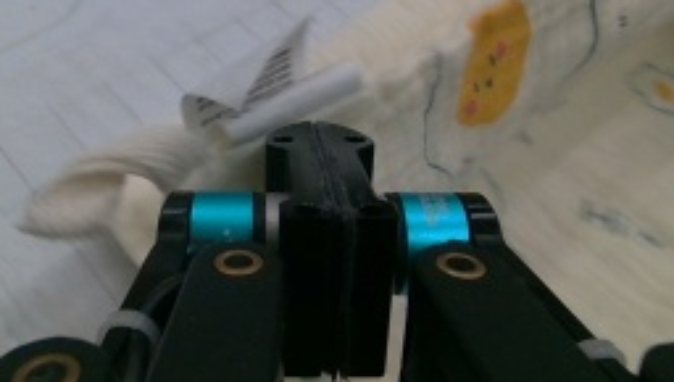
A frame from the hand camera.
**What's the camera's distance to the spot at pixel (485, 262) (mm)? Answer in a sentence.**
The z-distance from the camera to the spot at pixel (485, 262) is 76 millimeters.

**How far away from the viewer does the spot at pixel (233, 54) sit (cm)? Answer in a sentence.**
The spot at pixel (233, 54) is at a depth of 20.5 centimeters.

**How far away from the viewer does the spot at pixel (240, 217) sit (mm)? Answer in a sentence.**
The estimated depth of the spot at pixel (240, 217) from the camera is 83 millimeters.

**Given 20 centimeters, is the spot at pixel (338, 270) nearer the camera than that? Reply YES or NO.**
YES.

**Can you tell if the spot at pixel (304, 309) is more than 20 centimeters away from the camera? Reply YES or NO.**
NO.

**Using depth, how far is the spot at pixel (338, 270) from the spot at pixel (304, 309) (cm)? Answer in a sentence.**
The direct distance between the spot at pixel (338, 270) and the spot at pixel (304, 309) works out to 0.7 centimeters.

